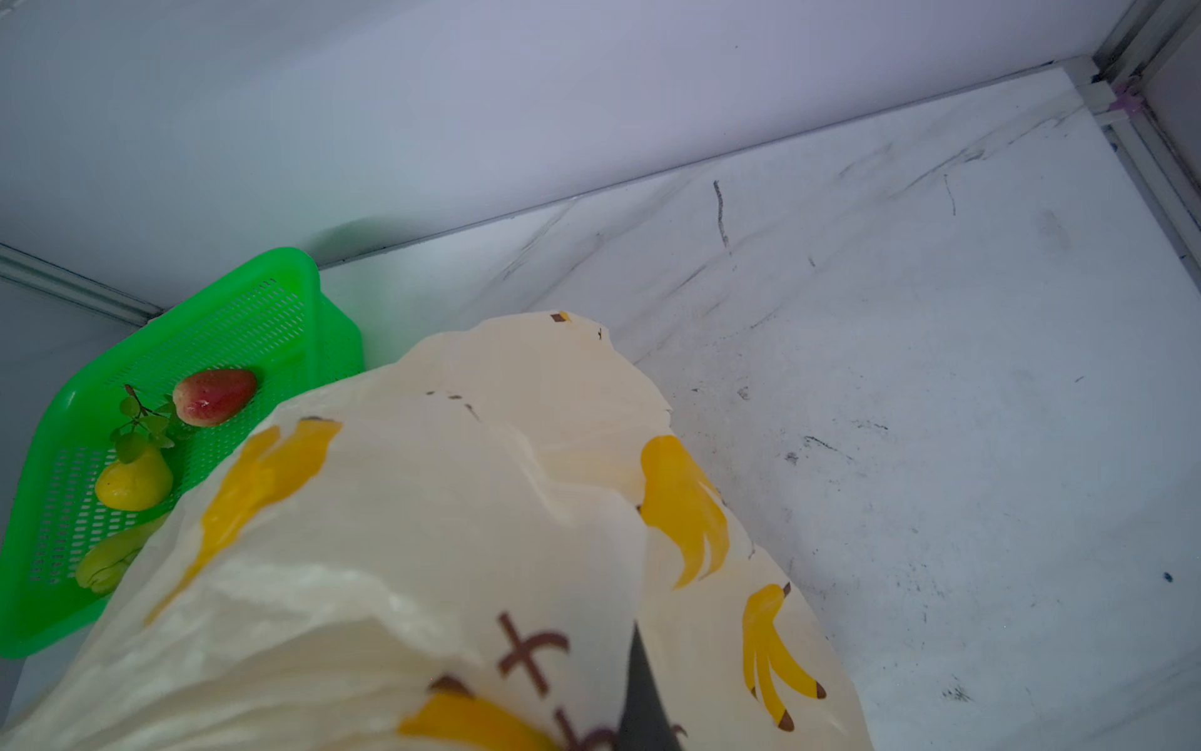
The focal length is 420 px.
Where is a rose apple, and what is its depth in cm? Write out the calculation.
Location: (214, 397)
Opposite edges: (210, 370), (222, 423)
Apparent span = √((222 − 210)² + (423 − 370)²) = 54 px
Physical span ≈ 5.7 cm
Distance = focal length × physical span / apparent span = 420 × 5.7 / 54 = 44.3 cm
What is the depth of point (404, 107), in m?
0.377
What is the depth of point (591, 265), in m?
0.416
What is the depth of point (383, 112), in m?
0.381
